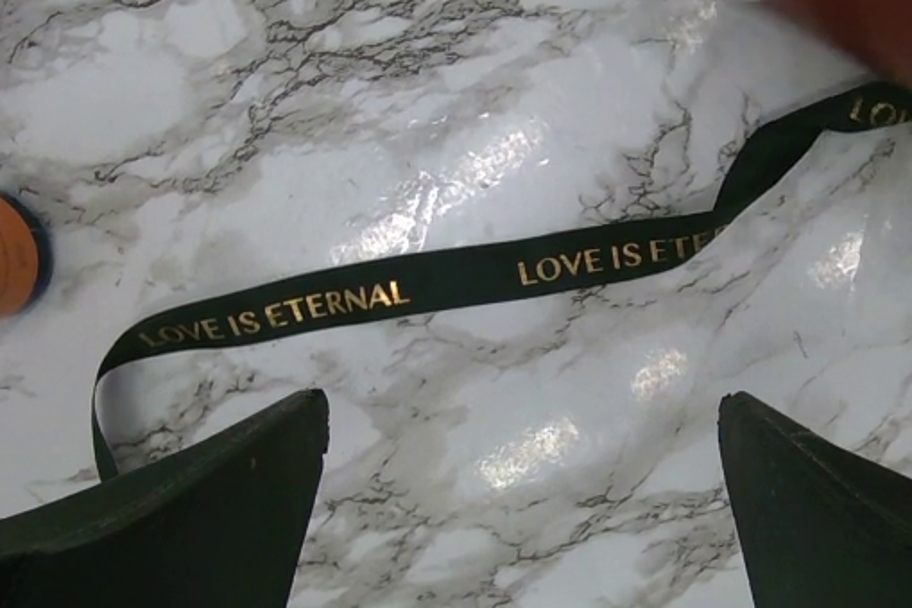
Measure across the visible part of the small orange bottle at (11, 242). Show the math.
Physical size: about 4.7 cm
Opposite edges: (11, 198), (11, 314)
Apparent size = 314 - 198 = 116 px
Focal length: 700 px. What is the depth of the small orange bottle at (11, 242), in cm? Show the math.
Depth = focal length * physical size / apparent size = 700 * 4.7 / 116 = 28.4 cm
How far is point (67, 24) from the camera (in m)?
0.275
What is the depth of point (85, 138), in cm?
28.3
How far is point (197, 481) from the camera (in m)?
0.096
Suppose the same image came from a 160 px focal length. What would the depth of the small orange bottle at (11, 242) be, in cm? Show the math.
Depth = focal length * physical size / apparent size = 160 * 4.7 / 116 = 6.5 cm
